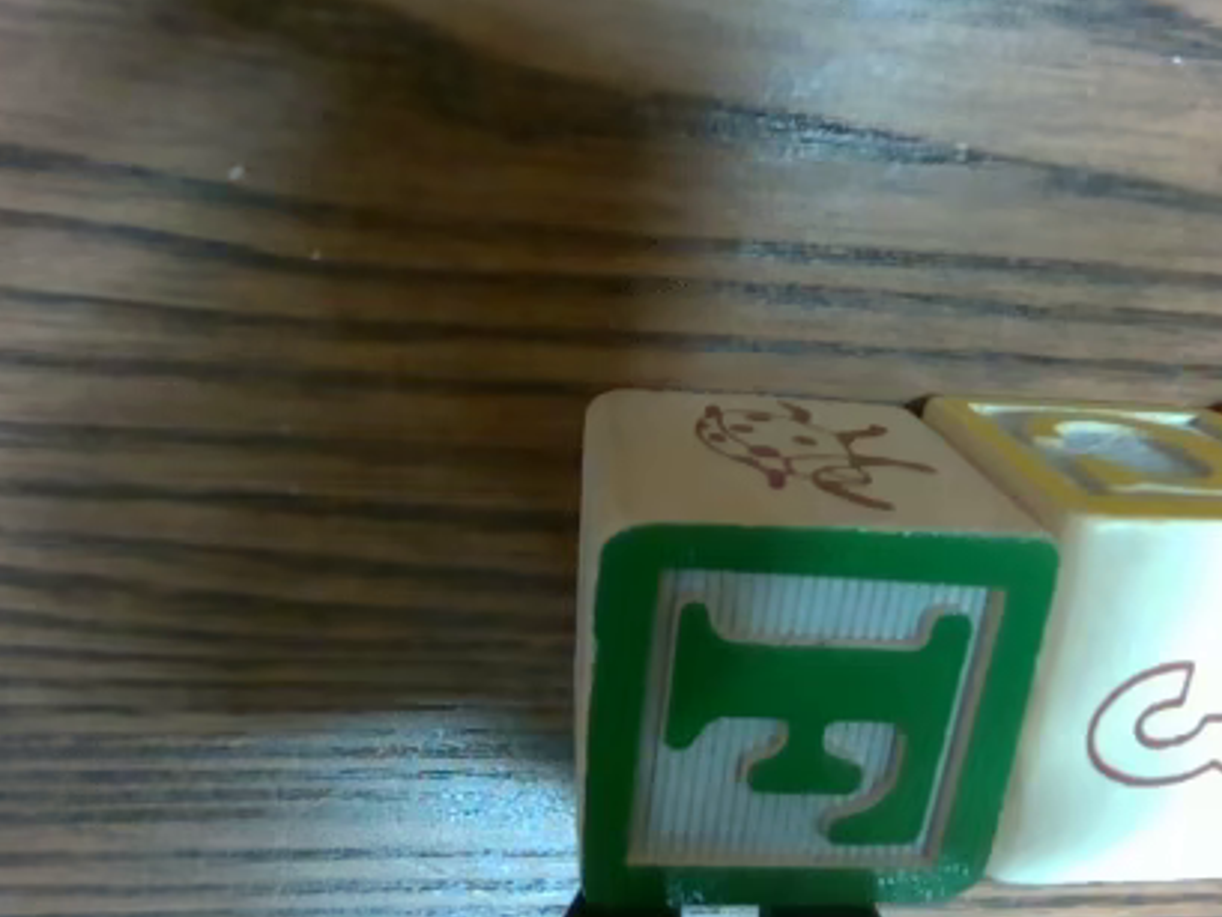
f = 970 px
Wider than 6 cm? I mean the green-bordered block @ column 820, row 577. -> no
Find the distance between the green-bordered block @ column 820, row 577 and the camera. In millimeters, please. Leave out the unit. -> 60
